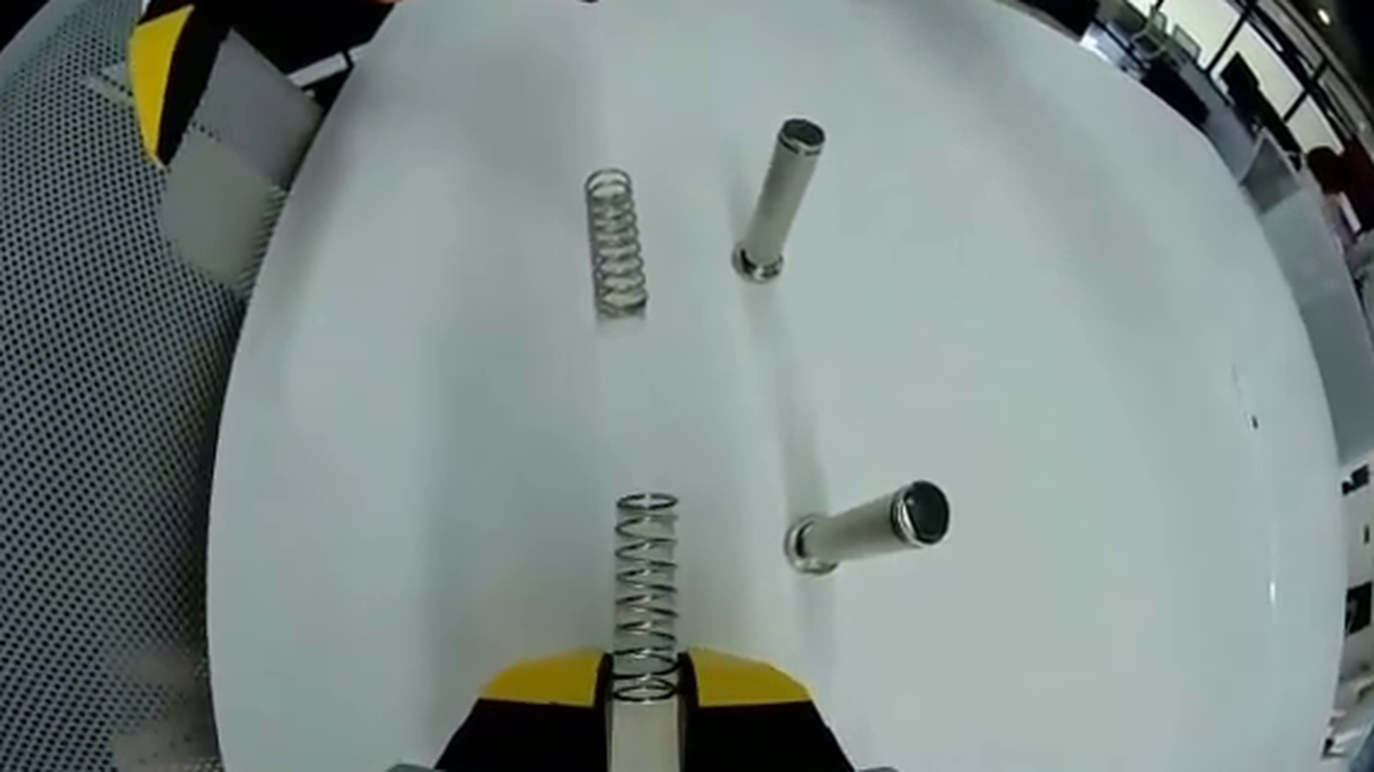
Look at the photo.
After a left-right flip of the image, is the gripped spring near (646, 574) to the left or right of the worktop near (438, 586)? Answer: left
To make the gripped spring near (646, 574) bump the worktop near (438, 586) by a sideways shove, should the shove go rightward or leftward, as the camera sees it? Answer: leftward
